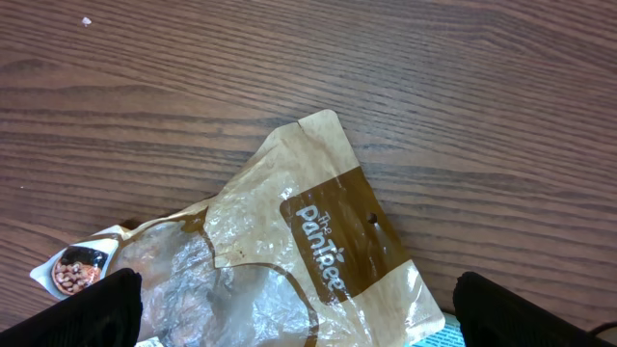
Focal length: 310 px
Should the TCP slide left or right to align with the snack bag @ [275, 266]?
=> Left.
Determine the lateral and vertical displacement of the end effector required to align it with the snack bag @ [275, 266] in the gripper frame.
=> Left: 1.9 centimeters and down: 6.3 centimeters.
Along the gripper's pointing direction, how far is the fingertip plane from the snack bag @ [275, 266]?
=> 8.1 centimeters.
